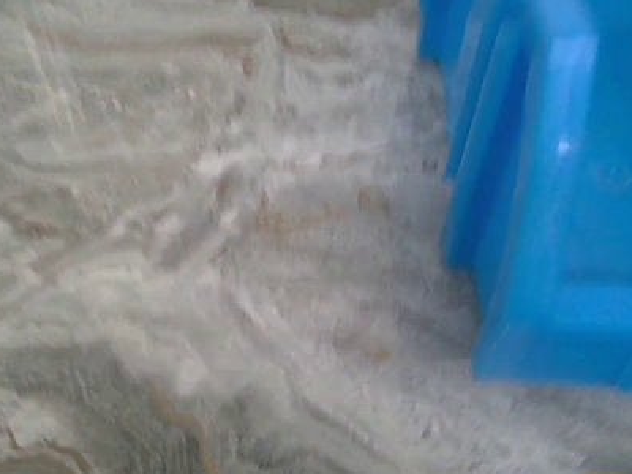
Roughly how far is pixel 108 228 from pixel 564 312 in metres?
0.176

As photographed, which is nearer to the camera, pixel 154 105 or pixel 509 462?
pixel 509 462

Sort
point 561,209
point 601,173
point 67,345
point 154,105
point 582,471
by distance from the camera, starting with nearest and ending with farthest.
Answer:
1. point 561,209
2. point 582,471
3. point 67,345
4. point 601,173
5. point 154,105

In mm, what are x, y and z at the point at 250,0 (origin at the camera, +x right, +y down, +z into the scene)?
(-40, -140, 374)

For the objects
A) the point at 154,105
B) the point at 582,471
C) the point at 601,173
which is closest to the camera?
the point at 582,471

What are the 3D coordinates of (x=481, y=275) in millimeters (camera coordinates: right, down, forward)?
(58, 14, 227)

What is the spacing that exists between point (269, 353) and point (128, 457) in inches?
2.33

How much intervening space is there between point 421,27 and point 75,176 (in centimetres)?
18.5

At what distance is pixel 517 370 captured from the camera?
0.594 feet

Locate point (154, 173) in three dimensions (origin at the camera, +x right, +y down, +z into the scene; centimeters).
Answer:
(-7.3, -2.9, 27.6)

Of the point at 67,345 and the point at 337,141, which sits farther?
the point at 337,141

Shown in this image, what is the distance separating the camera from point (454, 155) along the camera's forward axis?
24.1 centimetres

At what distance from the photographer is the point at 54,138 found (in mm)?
290

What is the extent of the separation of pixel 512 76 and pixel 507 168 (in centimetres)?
2.7

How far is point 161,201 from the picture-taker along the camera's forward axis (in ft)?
0.866

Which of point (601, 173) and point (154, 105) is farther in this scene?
point (154, 105)

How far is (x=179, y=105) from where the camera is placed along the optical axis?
309 millimetres

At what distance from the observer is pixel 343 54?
0.339m

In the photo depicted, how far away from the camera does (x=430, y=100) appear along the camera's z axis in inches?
12.34

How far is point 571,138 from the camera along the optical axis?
14.7 cm

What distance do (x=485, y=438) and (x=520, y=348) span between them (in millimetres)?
44

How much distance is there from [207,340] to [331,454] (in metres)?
0.060

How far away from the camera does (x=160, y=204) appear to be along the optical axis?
26.3cm
